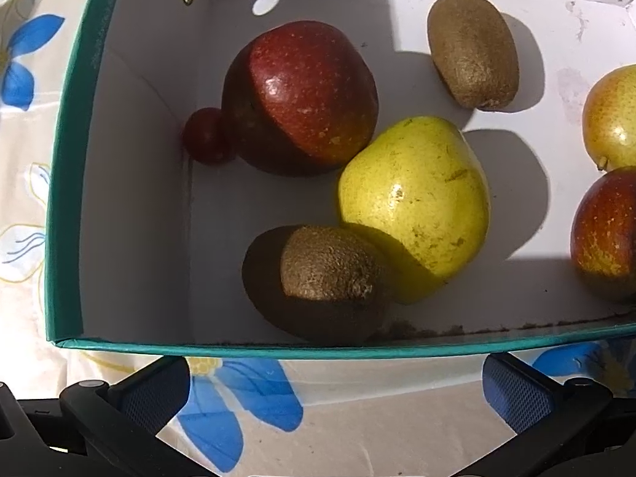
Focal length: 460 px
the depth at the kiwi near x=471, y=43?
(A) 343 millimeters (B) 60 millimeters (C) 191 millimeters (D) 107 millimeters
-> C
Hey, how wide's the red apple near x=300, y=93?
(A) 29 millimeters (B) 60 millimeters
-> B
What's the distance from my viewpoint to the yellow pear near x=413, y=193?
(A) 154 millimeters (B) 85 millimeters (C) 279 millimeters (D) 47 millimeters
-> A
